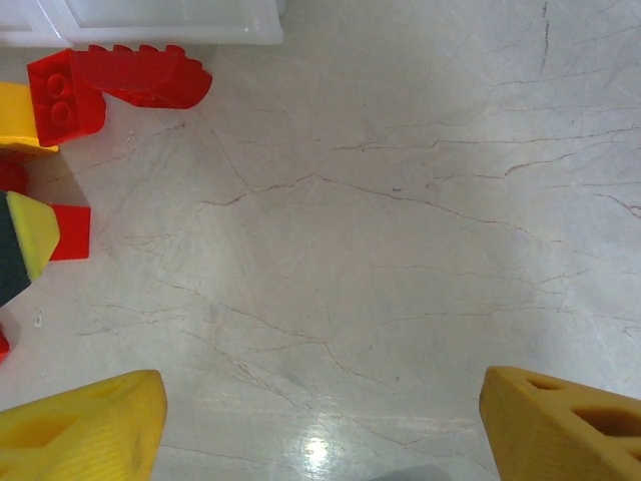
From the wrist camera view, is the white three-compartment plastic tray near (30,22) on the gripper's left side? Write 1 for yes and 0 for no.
1
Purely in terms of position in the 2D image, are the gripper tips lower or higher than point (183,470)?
higher
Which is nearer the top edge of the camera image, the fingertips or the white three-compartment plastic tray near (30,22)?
the white three-compartment plastic tray near (30,22)
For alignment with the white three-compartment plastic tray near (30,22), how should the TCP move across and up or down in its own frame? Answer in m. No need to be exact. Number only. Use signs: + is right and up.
-0.15, 0.09
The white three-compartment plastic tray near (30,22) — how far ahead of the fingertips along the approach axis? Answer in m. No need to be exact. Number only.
0.16
